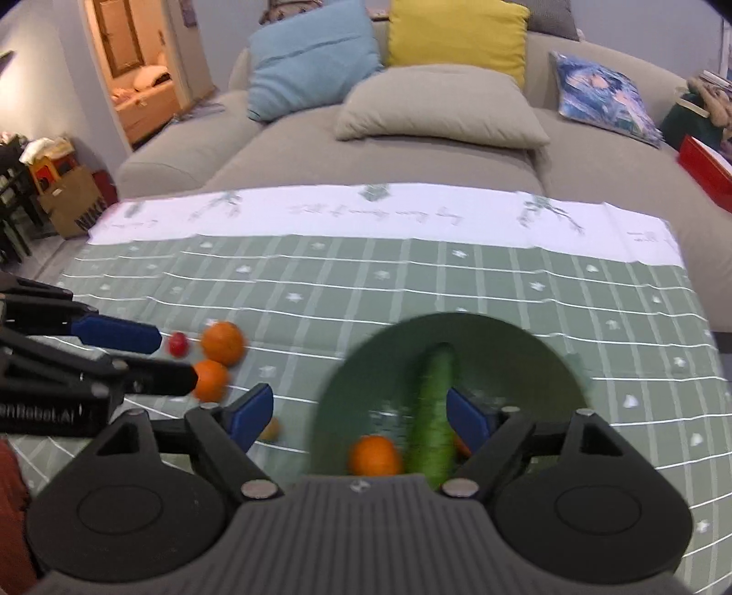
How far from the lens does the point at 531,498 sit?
4.8 centimetres

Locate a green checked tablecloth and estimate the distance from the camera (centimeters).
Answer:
[458,275], 39.3 centimeters

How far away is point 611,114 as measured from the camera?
2.058 ft

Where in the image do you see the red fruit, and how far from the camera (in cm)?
[179,344], 34.7 cm

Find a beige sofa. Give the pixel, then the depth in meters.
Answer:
(284, 142), 0.731 meters

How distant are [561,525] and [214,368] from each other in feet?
1.04

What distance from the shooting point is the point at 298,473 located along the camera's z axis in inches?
10.32

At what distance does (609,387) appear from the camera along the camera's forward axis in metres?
0.27

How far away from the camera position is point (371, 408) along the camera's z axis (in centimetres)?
27.0

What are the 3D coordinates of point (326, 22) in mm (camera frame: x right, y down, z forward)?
(-116, -909, 802)

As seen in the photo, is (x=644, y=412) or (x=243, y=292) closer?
(x=644, y=412)

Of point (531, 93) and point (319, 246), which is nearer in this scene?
point (319, 246)

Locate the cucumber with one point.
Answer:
[435,403]

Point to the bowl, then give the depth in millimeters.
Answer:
(526, 348), 240 millimeters

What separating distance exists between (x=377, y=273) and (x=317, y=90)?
0.76 m

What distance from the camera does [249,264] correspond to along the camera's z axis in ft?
1.47

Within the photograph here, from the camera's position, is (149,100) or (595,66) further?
(149,100)

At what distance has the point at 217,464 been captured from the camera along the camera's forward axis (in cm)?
6.1

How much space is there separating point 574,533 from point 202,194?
744mm

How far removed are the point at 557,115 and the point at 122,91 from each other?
474.0cm

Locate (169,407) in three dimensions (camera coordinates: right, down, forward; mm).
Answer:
(-206, 104, 313)

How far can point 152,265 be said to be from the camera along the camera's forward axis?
482mm

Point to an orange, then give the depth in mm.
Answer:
(374, 456), 229 mm
